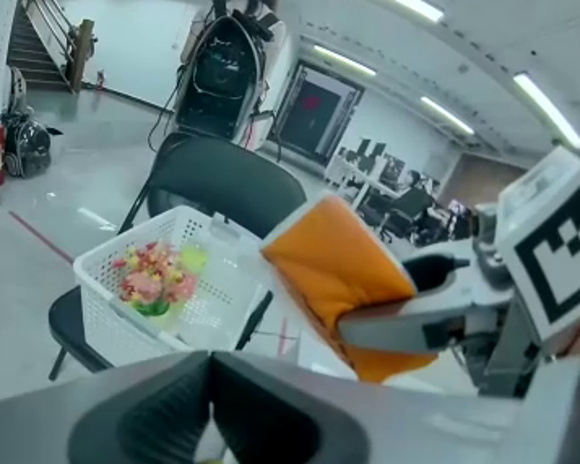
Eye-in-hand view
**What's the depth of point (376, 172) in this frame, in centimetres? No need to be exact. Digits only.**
342

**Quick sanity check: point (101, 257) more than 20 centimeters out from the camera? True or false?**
True

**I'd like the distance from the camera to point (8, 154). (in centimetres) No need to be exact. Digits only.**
85

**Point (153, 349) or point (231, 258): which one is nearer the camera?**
point (153, 349)

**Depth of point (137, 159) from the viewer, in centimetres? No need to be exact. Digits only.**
206

